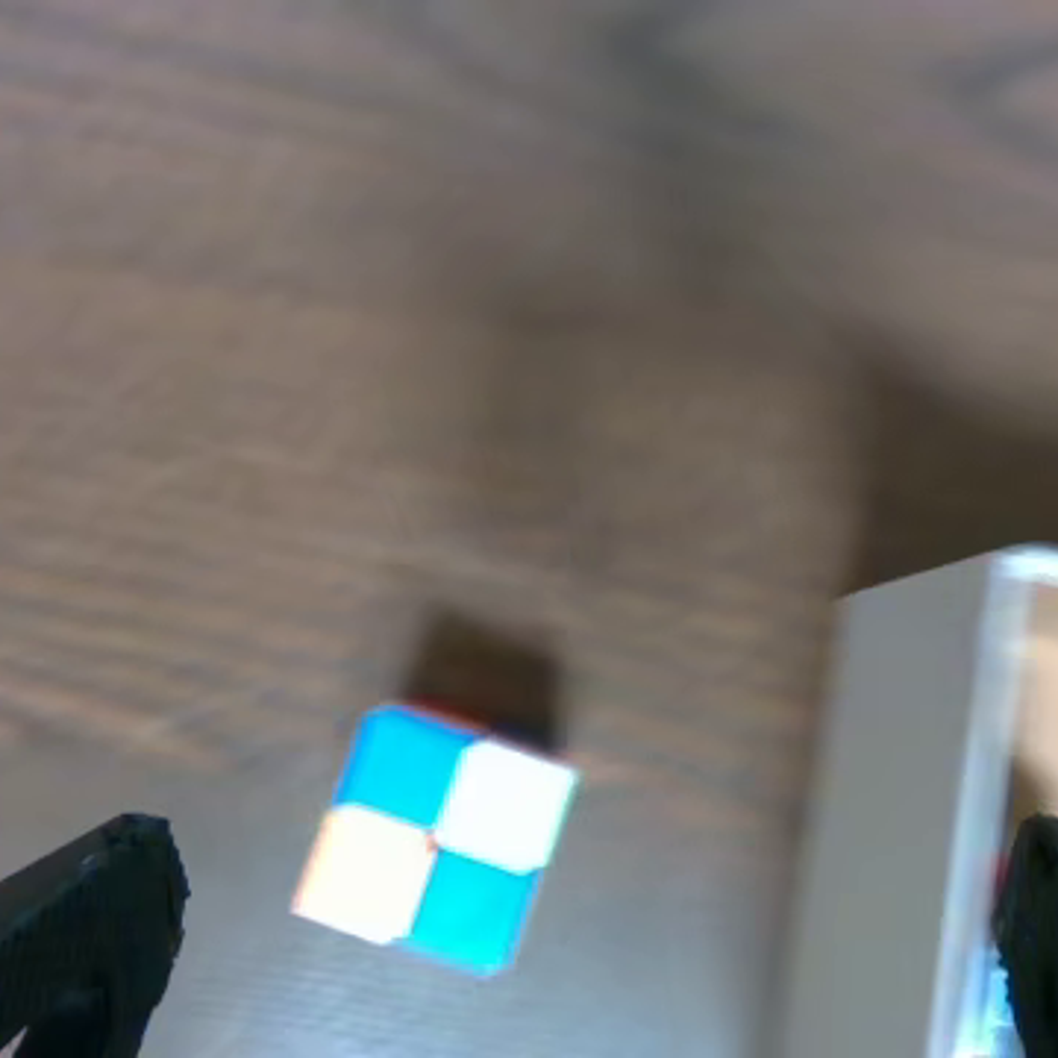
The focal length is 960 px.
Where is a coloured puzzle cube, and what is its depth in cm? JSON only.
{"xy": [433, 850], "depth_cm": 22.4}
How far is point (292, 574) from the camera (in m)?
0.283
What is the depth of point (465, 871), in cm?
22.4
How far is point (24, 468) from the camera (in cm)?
28.5
